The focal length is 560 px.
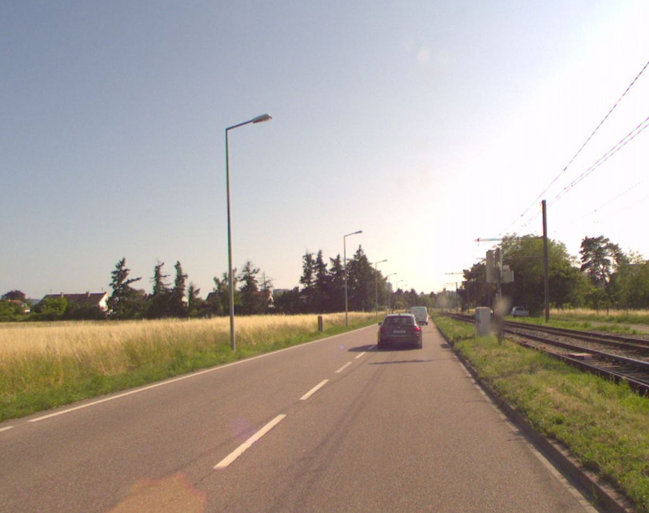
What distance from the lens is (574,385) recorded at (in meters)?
8.09

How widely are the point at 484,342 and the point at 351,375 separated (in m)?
8.97

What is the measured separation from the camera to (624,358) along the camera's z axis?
652 inches

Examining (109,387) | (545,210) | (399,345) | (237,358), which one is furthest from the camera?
(545,210)

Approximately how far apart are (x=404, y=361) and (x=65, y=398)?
9995 mm

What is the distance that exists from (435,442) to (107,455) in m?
3.71

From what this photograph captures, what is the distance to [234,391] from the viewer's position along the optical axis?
11326 millimetres

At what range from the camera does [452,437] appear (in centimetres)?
657

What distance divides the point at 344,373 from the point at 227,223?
922 centimetres

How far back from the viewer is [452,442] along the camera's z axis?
20.8 ft

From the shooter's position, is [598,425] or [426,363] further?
[426,363]

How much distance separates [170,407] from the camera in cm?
948

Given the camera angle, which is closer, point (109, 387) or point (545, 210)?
point (109, 387)

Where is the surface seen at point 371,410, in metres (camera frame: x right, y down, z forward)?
(0.78, 2.43, 8.70)

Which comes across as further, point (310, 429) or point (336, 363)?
point (336, 363)

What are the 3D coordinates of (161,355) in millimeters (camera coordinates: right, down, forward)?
(-4826, 2999, 17430)

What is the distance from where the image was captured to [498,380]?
10350 millimetres

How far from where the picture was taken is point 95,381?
12.7 meters

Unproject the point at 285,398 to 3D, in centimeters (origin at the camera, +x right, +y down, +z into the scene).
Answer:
(-68, 259, 1024)

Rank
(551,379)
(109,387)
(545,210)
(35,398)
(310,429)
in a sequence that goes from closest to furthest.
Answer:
1. (310,429)
2. (551,379)
3. (35,398)
4. (109,387)
5. (545,210)

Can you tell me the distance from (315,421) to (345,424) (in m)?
0.53

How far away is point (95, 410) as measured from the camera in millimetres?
9444

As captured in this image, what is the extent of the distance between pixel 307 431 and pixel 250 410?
6.57ft
